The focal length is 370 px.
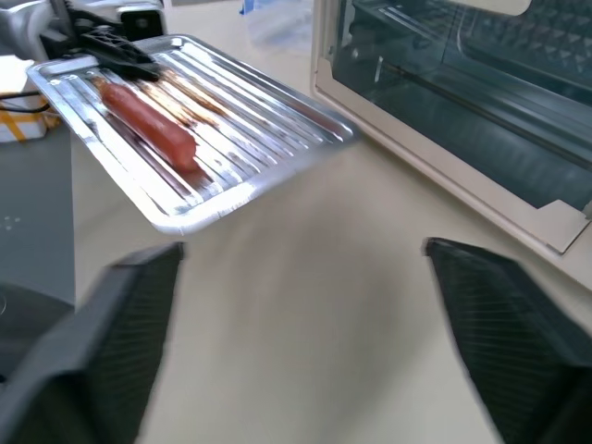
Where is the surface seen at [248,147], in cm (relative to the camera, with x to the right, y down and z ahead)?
(-2.9, -5.1, 25.1)

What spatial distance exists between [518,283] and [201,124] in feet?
0.796

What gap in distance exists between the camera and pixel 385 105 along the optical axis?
30.9cm

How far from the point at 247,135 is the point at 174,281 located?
18.5 centimetres

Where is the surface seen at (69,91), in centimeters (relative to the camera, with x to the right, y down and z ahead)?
(-17.7, -10.4, 28.9)

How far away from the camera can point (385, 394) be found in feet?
0.627

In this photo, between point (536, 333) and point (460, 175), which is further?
point (460, 175)

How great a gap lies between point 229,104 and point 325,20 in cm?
11.7

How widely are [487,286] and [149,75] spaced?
0.314 metres

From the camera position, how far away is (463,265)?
8.2cm

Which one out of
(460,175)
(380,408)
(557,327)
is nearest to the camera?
(557,327)

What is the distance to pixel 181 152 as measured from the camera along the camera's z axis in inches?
8.92

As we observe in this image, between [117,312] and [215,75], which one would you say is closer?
[117,312]

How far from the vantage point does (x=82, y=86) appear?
29.6 centimetres

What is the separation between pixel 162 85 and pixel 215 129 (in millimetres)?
82

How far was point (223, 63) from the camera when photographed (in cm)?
33.7

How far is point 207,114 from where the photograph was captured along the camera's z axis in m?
0.277

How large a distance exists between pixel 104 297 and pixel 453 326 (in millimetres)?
77

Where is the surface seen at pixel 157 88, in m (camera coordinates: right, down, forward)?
(-0.111, -0.111, 0.303)

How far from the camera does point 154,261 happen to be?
3.14 inches

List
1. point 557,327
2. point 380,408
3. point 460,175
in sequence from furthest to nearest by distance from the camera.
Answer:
point 460,175 → point 380,408 → point 557,327

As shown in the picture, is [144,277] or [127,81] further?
[127,81]

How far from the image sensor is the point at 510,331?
0.066m
